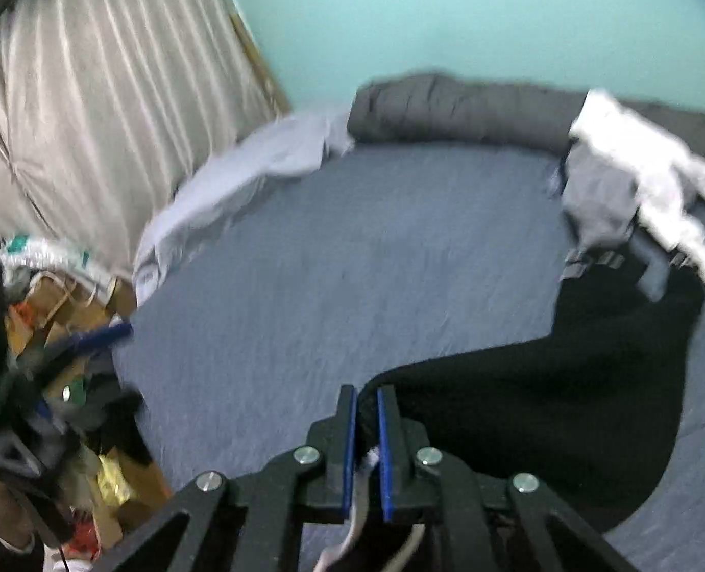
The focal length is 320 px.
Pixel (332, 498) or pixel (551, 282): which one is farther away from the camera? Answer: Pixel (551, 282).
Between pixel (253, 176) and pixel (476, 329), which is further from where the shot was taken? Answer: Pixel (253, 176).
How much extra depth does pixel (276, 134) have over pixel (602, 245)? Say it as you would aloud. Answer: Ninety-five centimetres.
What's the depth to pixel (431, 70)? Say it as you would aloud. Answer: Ninety-seven centimetres.
